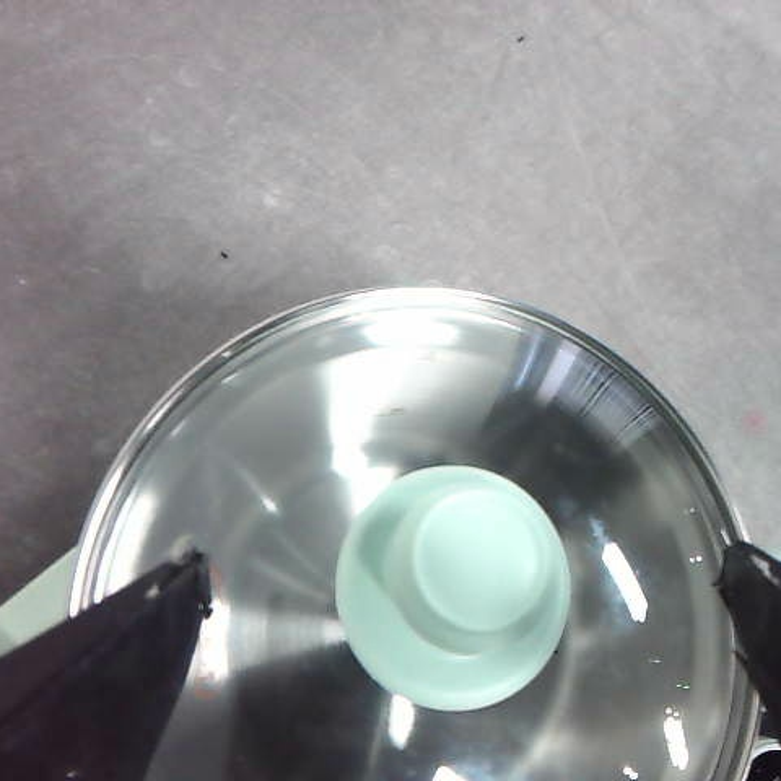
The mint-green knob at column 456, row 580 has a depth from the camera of 13.3 centimetres.
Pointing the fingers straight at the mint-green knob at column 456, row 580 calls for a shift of 0.3 centimetres left and 0.7 centimetres down.
